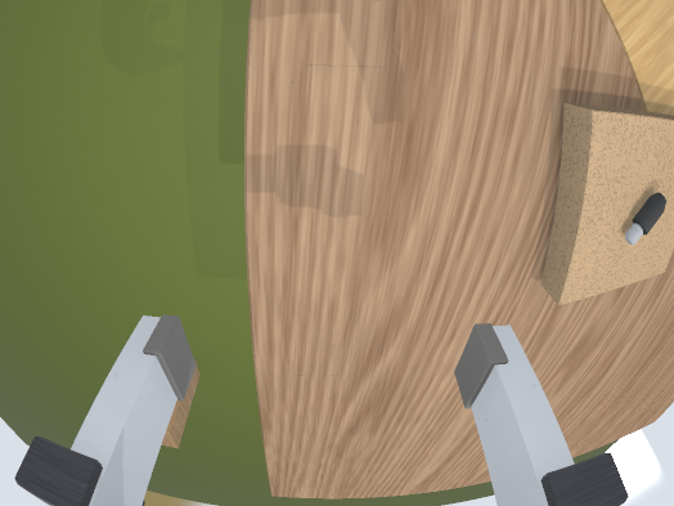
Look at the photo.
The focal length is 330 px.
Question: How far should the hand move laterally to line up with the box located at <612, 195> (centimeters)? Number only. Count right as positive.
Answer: 18.2

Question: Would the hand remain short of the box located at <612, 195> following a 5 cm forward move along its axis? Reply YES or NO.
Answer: YES.

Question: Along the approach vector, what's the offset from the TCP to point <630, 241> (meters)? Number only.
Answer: 0.067

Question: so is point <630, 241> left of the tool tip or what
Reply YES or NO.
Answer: NO.

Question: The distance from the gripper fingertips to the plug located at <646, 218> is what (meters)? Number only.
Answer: 0.228

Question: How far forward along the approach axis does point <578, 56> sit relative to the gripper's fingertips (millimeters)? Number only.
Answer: 110

